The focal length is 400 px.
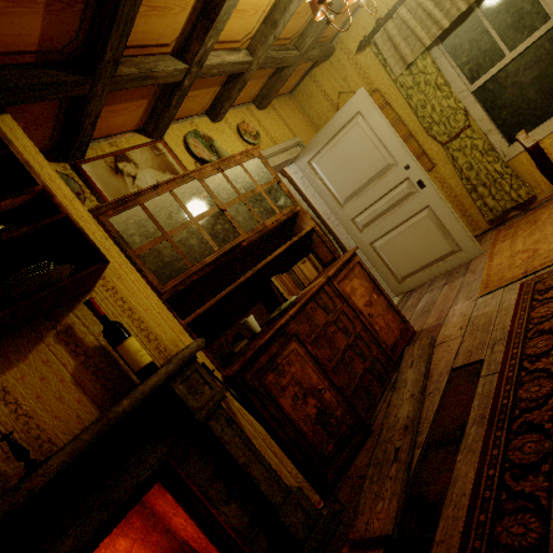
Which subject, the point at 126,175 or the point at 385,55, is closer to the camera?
the point at 126,175

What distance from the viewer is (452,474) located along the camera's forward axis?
1.82 metres

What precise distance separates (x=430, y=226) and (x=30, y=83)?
12.2ft

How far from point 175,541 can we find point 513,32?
519cm

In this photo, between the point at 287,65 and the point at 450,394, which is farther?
the point at 287,65

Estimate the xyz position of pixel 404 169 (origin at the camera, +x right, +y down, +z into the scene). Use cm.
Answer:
(132, -109, 423)

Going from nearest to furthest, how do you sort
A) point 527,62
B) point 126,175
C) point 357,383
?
point 357,383 → point 126,175 → point 527,62

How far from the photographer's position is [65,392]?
174 cm

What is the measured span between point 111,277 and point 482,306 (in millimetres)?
2744

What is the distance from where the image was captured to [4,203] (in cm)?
168

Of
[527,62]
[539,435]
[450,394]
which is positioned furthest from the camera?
[527,62]

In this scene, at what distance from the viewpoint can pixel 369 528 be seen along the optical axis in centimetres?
179

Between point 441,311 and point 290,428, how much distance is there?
6.66ft

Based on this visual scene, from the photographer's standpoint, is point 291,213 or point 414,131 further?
point 414,131

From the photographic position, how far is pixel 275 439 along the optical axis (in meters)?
2.15

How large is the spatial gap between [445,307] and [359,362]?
3.92 feet

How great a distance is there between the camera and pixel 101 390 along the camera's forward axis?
1830 millimetres

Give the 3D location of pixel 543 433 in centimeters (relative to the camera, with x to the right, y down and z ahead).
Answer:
(114, 67, 168)

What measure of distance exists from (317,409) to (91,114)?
2.42 metres

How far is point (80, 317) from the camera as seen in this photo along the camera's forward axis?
193 centimetres

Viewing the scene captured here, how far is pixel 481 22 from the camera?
13.7 feet

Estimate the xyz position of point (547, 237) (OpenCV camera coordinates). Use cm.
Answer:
(231, -32, 348)

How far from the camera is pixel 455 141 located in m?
4.58
